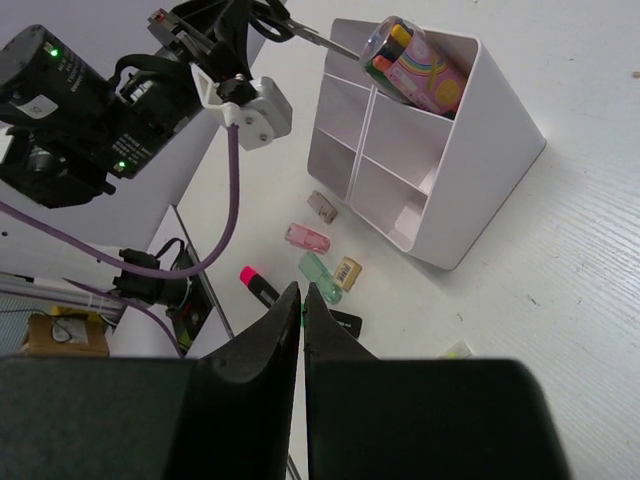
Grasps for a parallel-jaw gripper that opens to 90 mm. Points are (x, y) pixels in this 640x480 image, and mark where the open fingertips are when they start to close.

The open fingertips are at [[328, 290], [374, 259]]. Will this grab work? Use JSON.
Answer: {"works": false, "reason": "blocked"}

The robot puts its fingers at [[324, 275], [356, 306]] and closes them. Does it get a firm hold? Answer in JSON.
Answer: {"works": false, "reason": "slips"}

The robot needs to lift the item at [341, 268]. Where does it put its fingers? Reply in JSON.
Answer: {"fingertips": [[332, 260], [366, 289]]}

